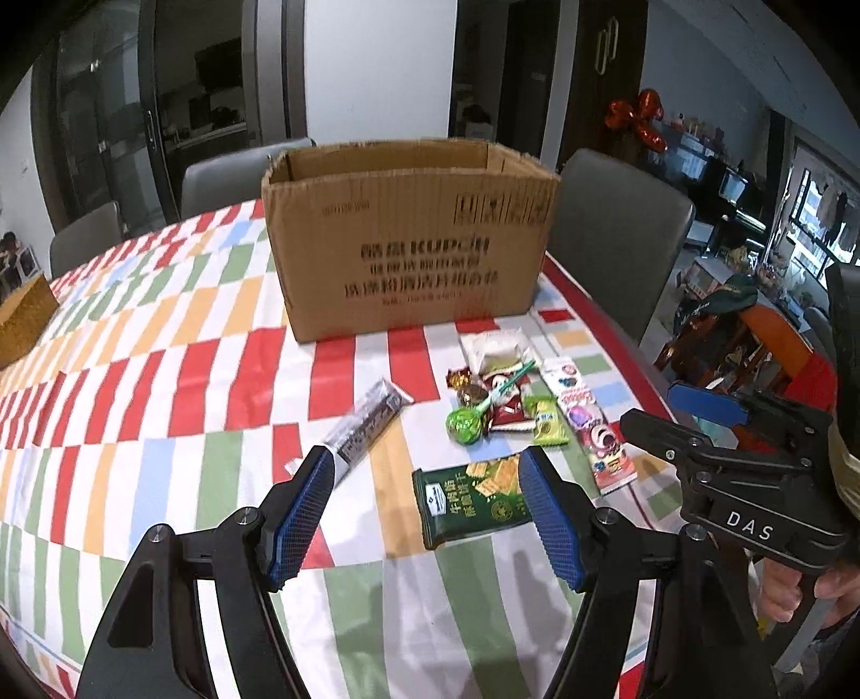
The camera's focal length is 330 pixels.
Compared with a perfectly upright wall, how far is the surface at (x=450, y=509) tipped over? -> ~87°
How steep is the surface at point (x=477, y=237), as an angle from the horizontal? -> ~88°
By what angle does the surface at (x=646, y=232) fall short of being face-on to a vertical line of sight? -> ~72°
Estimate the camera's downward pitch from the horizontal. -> ~46°
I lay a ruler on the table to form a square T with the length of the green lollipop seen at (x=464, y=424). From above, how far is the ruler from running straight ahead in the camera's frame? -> ~47°
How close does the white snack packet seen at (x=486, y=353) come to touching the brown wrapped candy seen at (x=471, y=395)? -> ~0.015m
